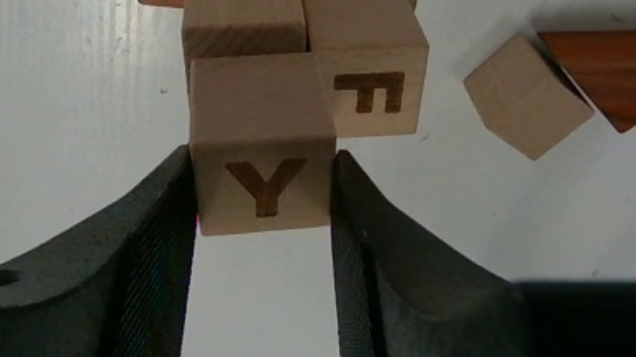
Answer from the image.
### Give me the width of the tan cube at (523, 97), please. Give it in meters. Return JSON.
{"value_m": 0.041}

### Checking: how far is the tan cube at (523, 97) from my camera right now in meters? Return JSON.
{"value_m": 0.232}

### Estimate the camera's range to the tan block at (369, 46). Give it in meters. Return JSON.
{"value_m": 0.160}

